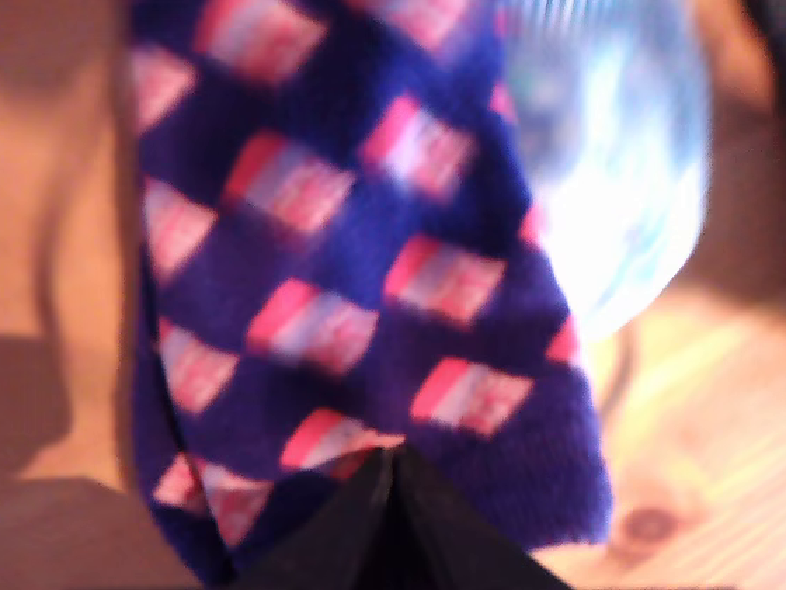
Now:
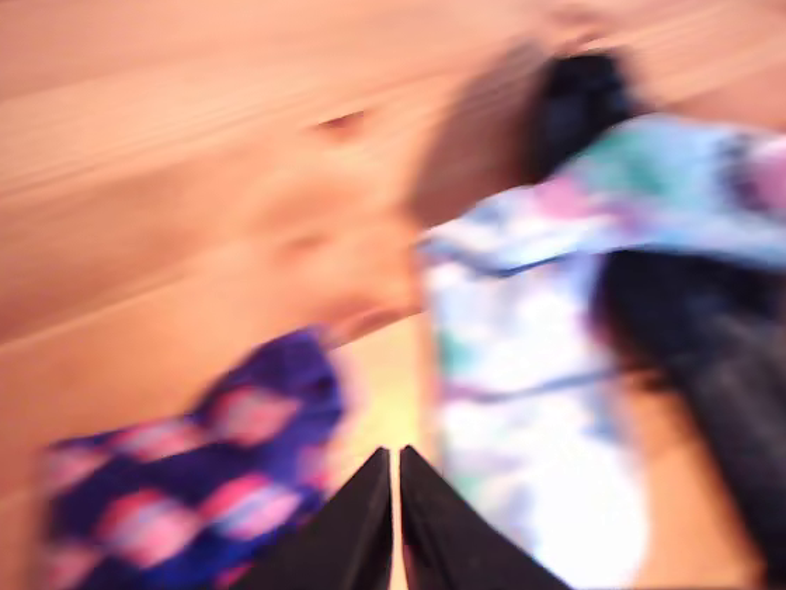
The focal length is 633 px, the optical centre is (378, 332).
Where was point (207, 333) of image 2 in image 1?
out of view
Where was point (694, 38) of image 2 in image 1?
out of view
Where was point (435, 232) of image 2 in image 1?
out of view
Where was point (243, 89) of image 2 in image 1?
out of view
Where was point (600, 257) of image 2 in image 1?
out of view
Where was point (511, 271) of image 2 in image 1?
out of view
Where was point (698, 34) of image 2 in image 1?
out of view
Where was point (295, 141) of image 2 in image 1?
out of view
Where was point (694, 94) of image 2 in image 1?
out of view
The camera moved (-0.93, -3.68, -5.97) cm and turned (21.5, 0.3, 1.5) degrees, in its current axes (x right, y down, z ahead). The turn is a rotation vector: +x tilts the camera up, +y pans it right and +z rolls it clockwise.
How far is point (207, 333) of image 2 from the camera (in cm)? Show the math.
Match in image 1: out of view, so can't triangulate
Estimated depth ≈ 22.9 cm
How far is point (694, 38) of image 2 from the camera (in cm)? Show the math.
Match in image 1: out of view, so can't triangulate
Estimated depth ≈ 34.4 cm
